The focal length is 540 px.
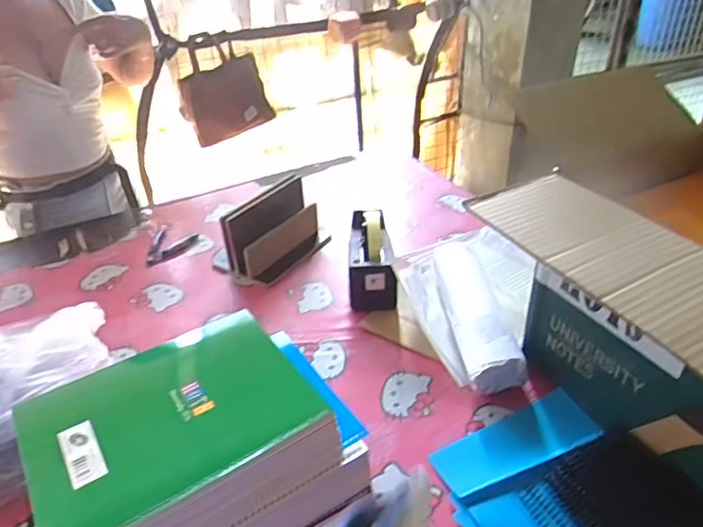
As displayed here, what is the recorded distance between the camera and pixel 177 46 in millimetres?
1672

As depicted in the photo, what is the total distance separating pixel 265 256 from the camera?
0.994 m

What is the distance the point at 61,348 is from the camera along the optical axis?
0.636 metres

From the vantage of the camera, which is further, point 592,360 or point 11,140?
point 11,140

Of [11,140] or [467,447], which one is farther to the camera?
[11,140]

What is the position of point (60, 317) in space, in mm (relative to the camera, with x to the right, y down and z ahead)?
(-345, 64, 657)

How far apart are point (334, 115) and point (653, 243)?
1632 millimetres

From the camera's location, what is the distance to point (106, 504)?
0.619 meters

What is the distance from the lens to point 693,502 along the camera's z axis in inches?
22.22

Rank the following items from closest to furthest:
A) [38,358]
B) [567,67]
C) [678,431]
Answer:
[678,431]
[38,358]
[567,67]

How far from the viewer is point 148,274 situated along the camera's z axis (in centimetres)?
101.0

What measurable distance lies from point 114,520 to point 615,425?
1.970 ft

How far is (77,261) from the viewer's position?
1061 mm

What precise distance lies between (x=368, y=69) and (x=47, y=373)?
1732 millimetres

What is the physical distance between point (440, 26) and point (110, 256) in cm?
158.4

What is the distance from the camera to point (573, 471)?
0.606 meters

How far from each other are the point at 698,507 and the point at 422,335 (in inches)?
15.49

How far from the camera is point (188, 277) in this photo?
39.31 inches

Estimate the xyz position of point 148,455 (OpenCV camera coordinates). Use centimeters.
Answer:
(-23.9, 22.6, 64.8)

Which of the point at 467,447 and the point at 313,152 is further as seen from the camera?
the point at 313,152

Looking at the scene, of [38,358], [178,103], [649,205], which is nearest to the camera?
[38,358]

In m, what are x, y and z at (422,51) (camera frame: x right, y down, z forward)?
(0.278, -0.827, 2.099)

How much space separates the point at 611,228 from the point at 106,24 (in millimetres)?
1055
